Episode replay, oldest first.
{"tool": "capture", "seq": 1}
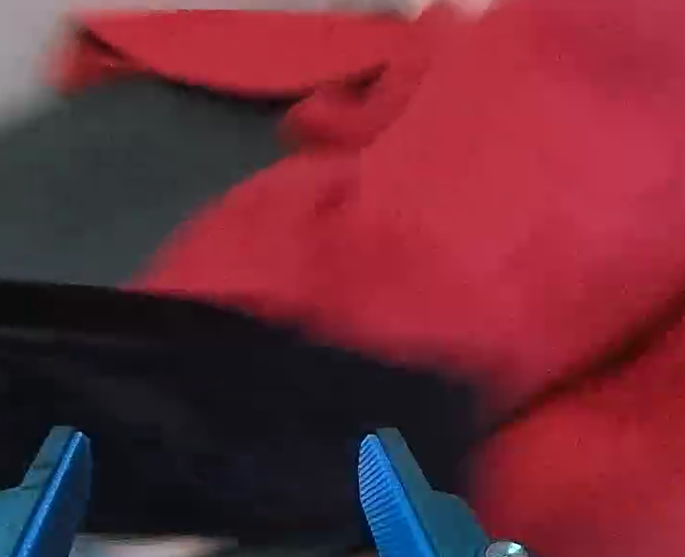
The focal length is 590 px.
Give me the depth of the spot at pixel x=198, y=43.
Roughly 41.3 cm.
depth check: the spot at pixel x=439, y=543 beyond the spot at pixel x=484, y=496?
No.
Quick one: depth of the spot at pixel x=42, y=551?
Roughly 7.6 cm.
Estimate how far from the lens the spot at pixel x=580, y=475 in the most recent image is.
Roughly 19.6 cm.
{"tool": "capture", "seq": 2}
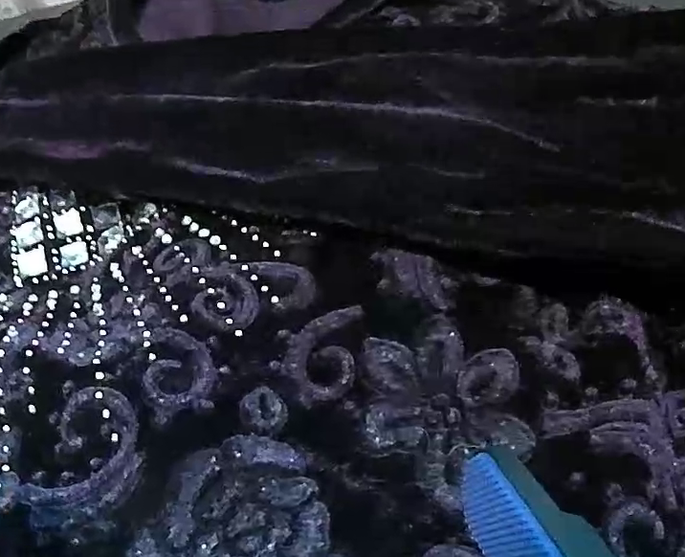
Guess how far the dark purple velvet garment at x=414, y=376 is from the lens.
Roughly 13.5 cm.
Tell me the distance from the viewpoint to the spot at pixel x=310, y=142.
Roughly 18.6 cm.
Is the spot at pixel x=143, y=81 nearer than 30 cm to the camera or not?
Yes.
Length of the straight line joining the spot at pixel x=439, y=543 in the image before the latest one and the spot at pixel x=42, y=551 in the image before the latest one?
Roughly 6.1 cm.
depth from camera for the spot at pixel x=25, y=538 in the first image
Roughly 7.3 cm.
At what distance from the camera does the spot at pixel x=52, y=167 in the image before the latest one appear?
Roughly 36.6 cm.
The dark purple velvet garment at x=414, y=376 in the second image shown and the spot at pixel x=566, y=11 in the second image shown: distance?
Roughly 18.4 cm.
